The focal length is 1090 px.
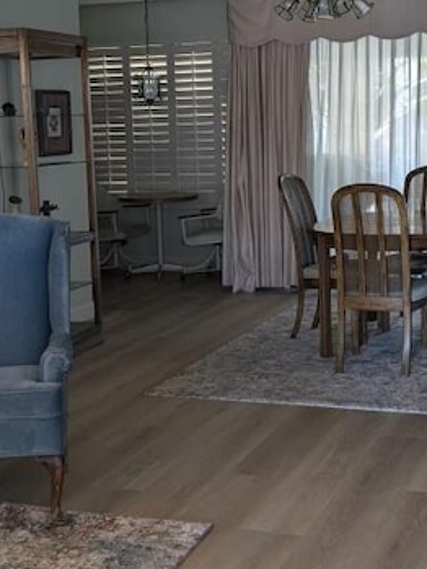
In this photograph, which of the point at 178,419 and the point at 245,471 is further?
the point at 178,419

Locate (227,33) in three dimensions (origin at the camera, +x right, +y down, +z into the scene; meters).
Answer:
(0.12, -2.20, 9.58)

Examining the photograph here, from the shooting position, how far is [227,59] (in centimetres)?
968

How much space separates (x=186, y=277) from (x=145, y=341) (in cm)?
283

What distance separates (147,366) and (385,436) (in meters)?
1.90

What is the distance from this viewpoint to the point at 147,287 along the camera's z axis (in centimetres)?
935

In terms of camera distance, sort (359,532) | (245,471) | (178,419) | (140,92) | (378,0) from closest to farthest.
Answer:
(359,532) < (245,471) < (178,419) < (378,0) < (140,92)

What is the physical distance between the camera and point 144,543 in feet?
11.7

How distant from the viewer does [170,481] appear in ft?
13.8

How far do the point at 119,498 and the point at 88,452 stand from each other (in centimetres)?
61

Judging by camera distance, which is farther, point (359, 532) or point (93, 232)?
point (93, 232)

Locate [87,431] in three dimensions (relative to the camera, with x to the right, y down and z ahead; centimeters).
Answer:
(-58, 67, 494)

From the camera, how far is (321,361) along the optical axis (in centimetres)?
621

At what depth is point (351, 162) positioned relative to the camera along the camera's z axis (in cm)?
889

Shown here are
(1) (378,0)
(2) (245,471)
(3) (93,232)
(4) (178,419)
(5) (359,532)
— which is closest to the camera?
(5) (359,532)

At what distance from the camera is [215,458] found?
14.7 feet

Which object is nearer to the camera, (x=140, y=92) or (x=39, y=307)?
(x=39, y=307)

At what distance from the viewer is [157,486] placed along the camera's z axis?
4.16 m

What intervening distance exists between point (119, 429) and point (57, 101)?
2.70 metres

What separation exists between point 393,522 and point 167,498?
0.85 metres

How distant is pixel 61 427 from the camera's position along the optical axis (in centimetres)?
381

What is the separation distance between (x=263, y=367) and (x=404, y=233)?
1.09 meters

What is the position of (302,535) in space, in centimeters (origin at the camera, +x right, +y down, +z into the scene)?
(30, 84, 363)
